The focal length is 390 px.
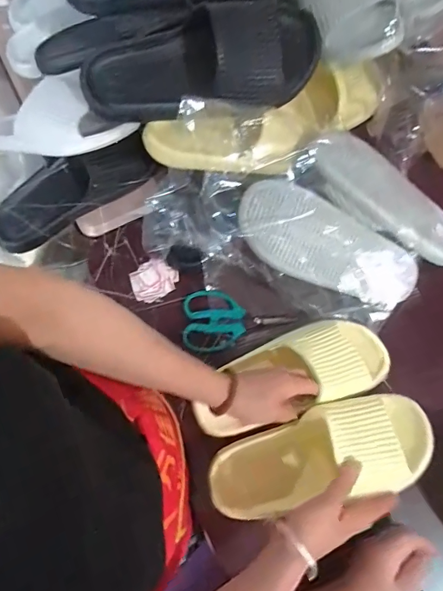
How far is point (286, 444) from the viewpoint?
470 millimetres

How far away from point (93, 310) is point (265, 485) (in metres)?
0.292

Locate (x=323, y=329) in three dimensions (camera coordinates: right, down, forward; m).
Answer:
(0.133, 0.044, 0.512)

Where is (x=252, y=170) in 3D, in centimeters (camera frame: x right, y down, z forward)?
(4.0, -16.1, 50.5)

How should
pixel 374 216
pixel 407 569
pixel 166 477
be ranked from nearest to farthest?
pixel 166 477, pixel 407 569, pixel 374 216

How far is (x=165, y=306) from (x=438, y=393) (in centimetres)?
40.3

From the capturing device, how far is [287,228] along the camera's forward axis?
0.495m

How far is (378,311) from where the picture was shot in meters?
0.545

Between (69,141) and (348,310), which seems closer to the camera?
(69,141)

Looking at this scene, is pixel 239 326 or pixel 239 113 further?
pixel 239 326

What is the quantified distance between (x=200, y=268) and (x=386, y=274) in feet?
0.834

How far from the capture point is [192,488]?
1.949ft

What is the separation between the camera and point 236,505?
1.455 feet

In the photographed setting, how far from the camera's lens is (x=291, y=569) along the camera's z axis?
343mm

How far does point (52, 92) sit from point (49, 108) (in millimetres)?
24

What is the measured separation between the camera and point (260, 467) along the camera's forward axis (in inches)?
18.12

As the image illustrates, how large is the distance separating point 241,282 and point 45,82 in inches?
14.63

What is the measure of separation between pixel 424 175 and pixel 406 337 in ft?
0.807

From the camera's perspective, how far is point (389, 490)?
1.417 ft

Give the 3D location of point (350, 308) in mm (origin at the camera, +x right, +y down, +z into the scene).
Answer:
(176, 18, 532)

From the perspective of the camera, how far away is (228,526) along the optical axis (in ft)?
1.884

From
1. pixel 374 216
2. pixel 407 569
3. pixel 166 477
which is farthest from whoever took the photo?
pixel 374 216

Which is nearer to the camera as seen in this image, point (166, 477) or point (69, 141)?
point (166, 477)
